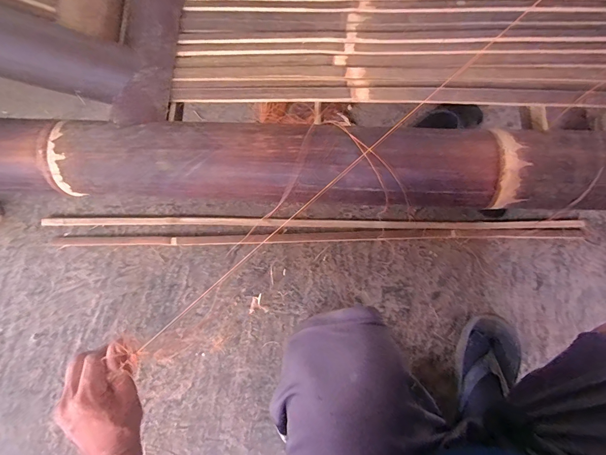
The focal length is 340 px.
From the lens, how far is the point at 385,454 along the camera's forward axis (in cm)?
29.2

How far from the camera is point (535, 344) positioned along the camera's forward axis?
2.287 ft

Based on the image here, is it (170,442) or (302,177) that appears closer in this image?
(302,177)

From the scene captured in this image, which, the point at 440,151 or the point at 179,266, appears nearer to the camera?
the point at 440,151

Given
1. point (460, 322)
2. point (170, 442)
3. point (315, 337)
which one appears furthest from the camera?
point (460, 322)

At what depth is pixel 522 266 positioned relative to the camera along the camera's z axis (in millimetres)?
729

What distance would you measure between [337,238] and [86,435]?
1.665 feet

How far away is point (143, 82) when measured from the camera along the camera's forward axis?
0.343 metres

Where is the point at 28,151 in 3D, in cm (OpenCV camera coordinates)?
(-26.3, -7.3, 32.2)

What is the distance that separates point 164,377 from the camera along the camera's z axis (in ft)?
2.142

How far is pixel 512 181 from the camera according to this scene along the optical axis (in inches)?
12.36

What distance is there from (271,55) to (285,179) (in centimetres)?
14.9

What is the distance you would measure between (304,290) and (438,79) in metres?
0.466

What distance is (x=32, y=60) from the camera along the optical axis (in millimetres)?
315

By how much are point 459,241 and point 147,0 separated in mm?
681

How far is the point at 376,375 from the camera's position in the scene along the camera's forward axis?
0.935 ft

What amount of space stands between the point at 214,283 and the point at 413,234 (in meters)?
0.432

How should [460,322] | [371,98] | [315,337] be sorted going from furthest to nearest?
[460,322] → [371,98] → [315,337]

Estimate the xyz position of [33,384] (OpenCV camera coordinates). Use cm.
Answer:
(-51.0, 29.6, 63.5)

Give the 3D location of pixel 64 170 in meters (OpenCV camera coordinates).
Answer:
(-0.233, -0.056, 0.329)

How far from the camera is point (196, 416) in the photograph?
0.639 m

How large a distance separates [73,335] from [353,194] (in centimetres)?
65.0

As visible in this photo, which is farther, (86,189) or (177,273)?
(177,273)
